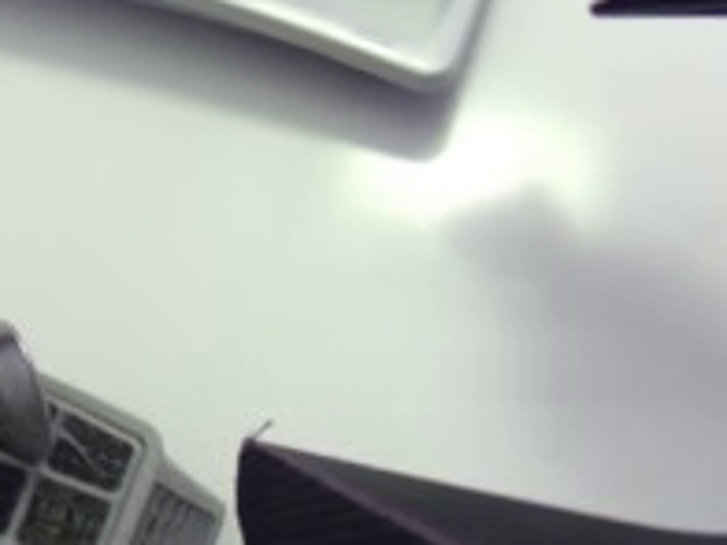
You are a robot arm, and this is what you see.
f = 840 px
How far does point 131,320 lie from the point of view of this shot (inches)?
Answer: 11.7in
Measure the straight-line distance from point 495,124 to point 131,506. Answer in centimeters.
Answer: 21.8cm
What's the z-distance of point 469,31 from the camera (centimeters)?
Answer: 30.8cm
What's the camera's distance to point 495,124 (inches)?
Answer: 12.8in
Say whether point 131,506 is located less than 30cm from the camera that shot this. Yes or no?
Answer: yes
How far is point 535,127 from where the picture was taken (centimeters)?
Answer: 32.4cm
